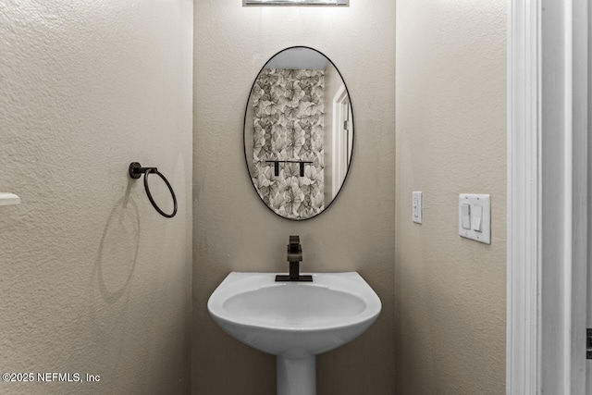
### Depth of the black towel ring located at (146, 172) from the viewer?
Approx. 111.0 centimeters

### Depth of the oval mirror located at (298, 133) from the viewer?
Approx. 164.5 centimeters

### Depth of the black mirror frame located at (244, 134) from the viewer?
Approx. 164.1 centimeters

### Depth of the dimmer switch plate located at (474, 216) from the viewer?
Approx. 102.9 centimeters

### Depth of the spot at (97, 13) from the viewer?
Approx. 94.7 centimeters

